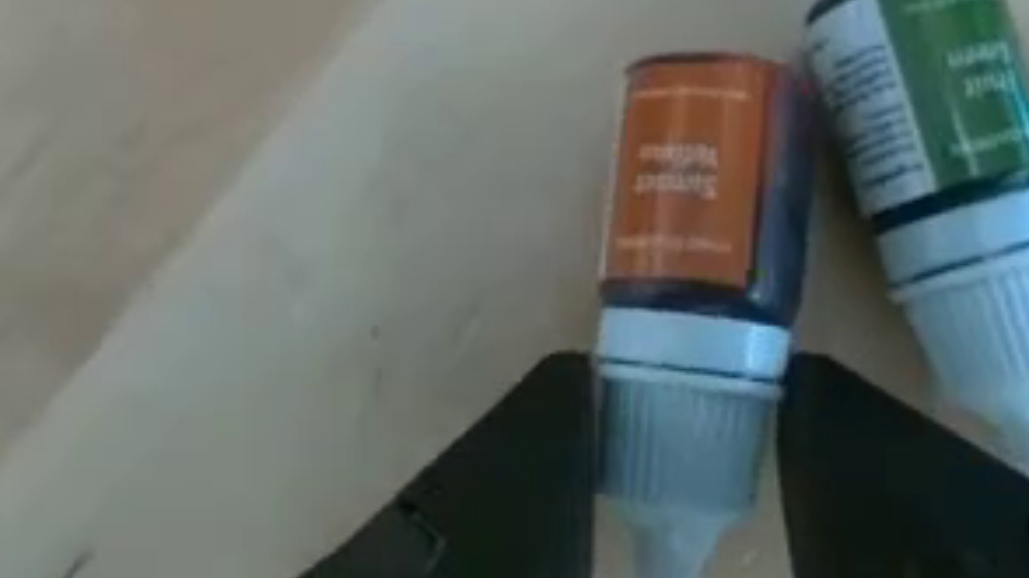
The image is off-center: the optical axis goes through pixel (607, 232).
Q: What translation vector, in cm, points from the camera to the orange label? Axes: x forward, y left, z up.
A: 9.9, -0.8, 1.0
